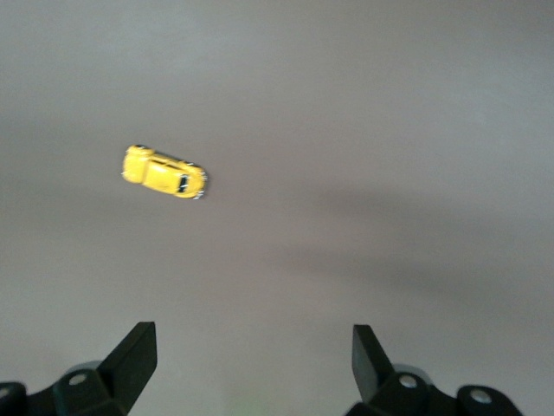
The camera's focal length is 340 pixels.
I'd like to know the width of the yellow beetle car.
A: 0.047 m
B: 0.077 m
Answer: A
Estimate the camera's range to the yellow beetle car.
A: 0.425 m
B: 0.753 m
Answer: A
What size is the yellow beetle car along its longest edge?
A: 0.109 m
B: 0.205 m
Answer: A
